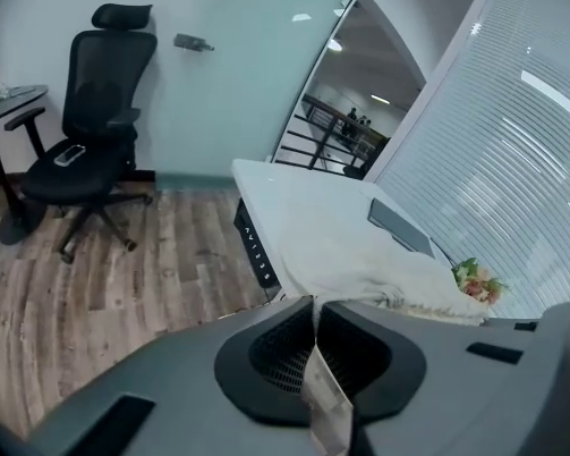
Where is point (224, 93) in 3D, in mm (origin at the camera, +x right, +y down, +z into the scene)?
(-426, -863, 917)

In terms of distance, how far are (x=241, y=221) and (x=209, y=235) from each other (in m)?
0.94

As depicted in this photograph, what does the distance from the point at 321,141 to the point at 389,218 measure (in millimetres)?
1793

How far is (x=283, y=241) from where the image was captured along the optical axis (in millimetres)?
230

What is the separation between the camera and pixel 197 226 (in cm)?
111.7

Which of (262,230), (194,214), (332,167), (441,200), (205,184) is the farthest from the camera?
(332,167)

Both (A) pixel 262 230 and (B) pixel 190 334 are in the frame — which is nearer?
(B) pixel 190 334

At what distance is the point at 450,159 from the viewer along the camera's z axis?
1.322ft

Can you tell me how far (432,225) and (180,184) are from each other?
5.400 feet

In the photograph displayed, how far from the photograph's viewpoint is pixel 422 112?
443 millimetres

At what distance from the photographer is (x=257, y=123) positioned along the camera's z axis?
1.18 metres

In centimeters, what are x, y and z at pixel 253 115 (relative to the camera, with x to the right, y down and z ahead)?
(-25.8, -82.4, 111.1)

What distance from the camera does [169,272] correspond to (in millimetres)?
841

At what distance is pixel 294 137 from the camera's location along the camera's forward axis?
1.78m

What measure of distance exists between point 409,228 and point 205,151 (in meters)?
1.37

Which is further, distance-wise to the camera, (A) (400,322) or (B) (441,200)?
(B) (441,200)

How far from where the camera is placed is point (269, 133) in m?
1.28

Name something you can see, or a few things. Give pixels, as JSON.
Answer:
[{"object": "black office chair", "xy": [96, 123]}]
